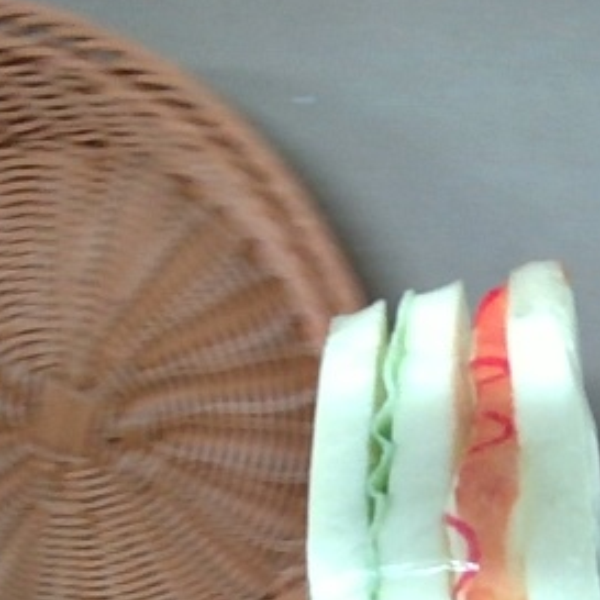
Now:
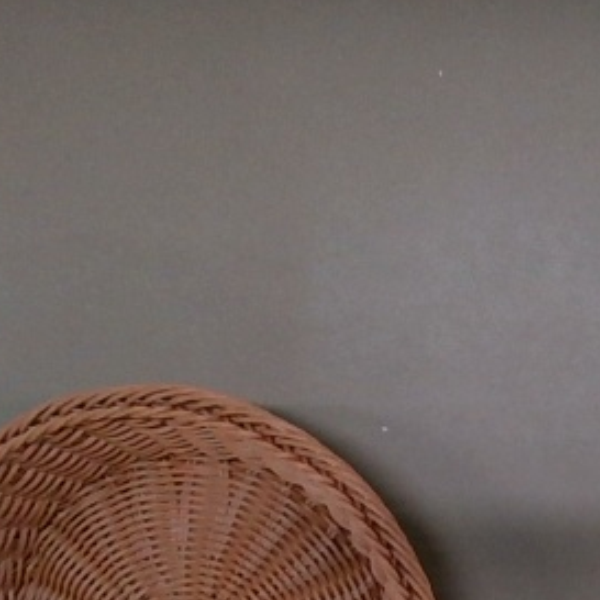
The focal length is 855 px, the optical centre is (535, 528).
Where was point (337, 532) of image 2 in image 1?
[236, 244]
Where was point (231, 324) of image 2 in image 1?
out of view
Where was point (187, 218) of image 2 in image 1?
out of view
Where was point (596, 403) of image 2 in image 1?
[593, 48]
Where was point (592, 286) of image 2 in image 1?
out of view
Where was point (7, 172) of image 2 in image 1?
out of view
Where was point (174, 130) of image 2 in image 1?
out of view
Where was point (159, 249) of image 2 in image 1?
out of view
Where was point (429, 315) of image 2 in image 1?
out of view
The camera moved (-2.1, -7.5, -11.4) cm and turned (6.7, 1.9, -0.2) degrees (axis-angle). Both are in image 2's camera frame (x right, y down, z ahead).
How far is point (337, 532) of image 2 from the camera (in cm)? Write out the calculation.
In image 1: (236, 244)
Lens distortion: small
Without the rotation = (236, 244) rotated by (-6.7, -1.9, 0.2) degrees = (215, 348)
Disparity in y = 348 - 532 = -184 px
Pixels from centre = 348 - 528 = -180 px
Depth = (focal length * move down - pixels from centre * move ahead) / disparity = (855 * (-7.5) - (-180) * (-11.4)) / (-184) = (-6412.5 - 2052) / (-184) = -8464.5 / (-184) = 46.0 cm
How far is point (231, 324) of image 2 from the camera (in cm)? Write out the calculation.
In image 1: out of view, so can't triangulate
Depth ~ 45.7 cm
